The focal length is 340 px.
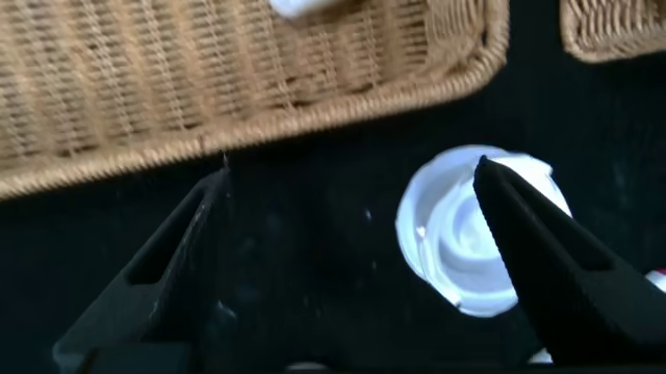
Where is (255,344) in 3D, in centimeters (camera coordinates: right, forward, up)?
(-4.9, 23.3, -11.0)

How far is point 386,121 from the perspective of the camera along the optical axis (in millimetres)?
215

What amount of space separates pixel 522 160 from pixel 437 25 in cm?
9.0

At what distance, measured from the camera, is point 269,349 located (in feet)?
0.77

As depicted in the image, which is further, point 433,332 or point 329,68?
point 433,332

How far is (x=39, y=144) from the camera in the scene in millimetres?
184

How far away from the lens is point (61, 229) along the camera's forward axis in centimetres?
20.2

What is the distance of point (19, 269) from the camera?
0.20m

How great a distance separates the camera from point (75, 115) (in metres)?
0.18

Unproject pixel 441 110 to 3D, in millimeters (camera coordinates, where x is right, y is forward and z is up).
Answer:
(75, 218, 49)

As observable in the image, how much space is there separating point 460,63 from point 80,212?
0.23 metres

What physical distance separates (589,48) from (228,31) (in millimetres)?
221

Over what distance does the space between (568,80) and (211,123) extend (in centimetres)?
23.5

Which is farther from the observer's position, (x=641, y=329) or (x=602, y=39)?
(x=602, y=39)

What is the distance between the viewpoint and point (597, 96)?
0.23 meters

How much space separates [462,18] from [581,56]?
0.388ft

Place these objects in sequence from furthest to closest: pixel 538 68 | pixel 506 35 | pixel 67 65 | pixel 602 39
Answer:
pixel 538 68
pixel 602 39
pixel 67 65
pixel 506 35

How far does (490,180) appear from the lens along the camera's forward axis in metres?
0.11

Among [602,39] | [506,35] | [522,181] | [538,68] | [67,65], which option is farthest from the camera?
[538,68]

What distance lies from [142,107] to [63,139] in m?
0.05

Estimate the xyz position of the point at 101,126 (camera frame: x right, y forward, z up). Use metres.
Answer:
(-0.126, 0.187, 0.033)

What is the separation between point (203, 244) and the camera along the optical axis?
0.09m

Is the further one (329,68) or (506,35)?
(329,68)
